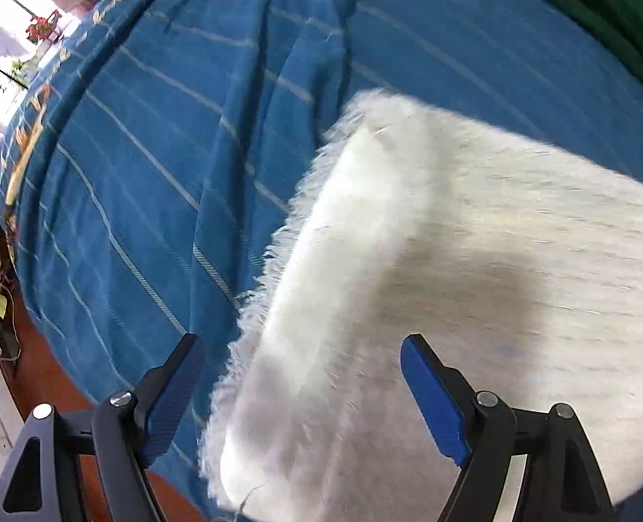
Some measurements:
Question: What's nearer the camera in this picture, point [387, 317] or point [439, 16]?
Answer: point [387, 317]

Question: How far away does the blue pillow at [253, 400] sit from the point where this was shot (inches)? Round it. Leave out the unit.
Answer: not in view

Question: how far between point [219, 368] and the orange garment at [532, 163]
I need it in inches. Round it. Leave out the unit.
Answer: no orange garment in view

Question: Give the depth of point [71, 208] relative to the camera. I need it in inches. Round it. Leave out the unit.
Answer: 8

Question: Point to a white fuzzy garment, then give the depth in inches.
Answer: [469, 276], 6 inches

